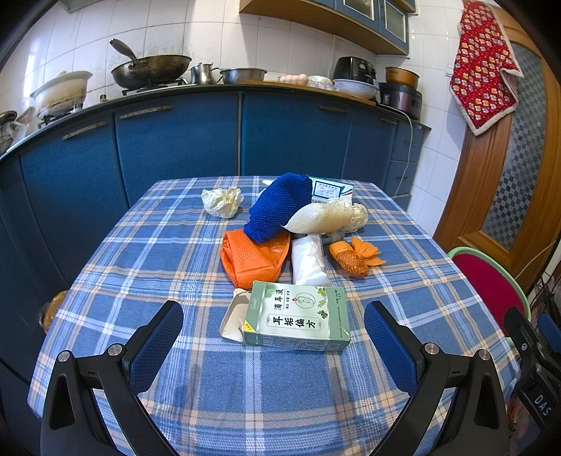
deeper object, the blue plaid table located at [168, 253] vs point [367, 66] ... point [367, 66]
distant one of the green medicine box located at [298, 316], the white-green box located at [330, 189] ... the white-green box
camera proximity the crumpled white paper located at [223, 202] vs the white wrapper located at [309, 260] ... the white wrapper
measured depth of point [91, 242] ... 532 mm
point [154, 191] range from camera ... 429 mm
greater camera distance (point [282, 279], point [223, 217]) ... point [223, 217]
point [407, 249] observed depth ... 286 mm
